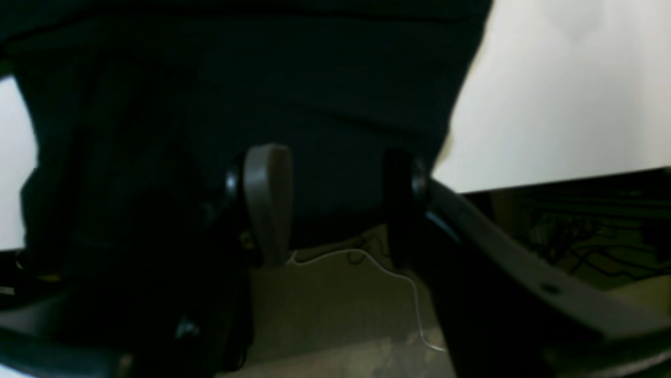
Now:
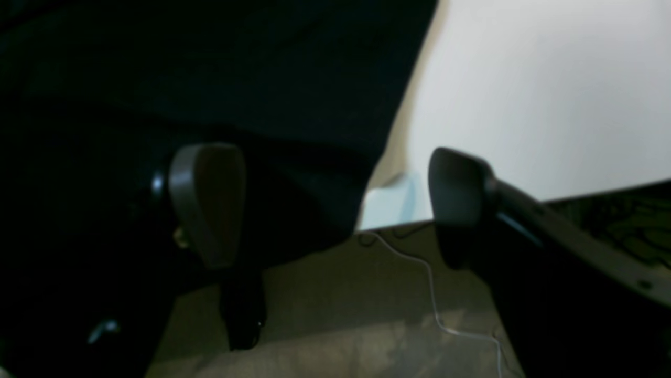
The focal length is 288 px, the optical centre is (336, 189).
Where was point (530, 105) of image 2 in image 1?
[533, 113]
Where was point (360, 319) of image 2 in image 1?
[348, 337]
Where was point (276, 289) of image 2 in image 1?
[265, 307]
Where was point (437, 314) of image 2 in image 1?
[422, 330]
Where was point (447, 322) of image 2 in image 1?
[431, 339]
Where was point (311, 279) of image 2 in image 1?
[301, 297]
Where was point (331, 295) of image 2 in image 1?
[319, 313]
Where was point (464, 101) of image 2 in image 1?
[491, 107]
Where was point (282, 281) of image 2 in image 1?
[272, 299]
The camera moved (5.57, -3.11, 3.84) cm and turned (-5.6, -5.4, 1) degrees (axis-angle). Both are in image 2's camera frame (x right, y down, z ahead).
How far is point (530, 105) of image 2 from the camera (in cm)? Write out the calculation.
In image 1: (533, 113)
Lens distortion: small
With the camera's turn undone = (533, 113) rotated by (5.6, 5.4, -1) degrees = (582, 71)
Disparity in x = 582 - 530 = 52 px
Pixels from centre = 582 - 336 = 246 px
Depth = (focal length × move right - pixels from centre × move ahead) / disparity = (288 × 5.57 - 246 × 3.84) / 52 = (1604.16 - 944.64) / 52 = 659.52 / 52 = 12.7 cm
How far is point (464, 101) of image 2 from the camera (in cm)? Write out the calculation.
In image 1: (491, 107)
Lens distortion: small
With the camera's turn undone = (491, 107) rotated by (5.6, 5.4, -1) degrees = (533, 66)
Disparity in x = 533 - 464 = 69 px
Pixels from centre = 533 - 336 = 197 px
Depth = (focal length × move right - pixels from centre × move ahead) / disparity = (288 × 5.57 - 197 × 3.84) / 69 = (1604.16 - 756.48) / 69 = 847.68 / 69 = 12.3 cm
